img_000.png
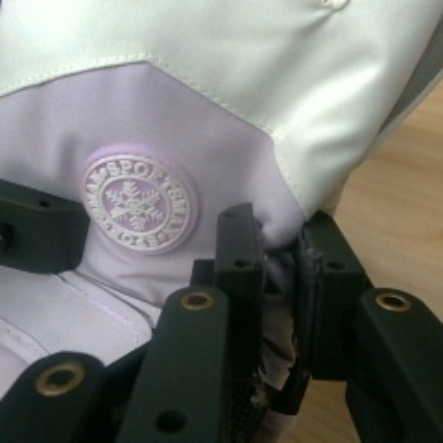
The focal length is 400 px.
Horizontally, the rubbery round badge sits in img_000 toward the left.
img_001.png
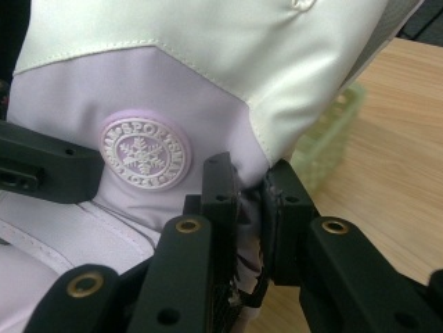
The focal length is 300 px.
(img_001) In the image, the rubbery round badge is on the left.
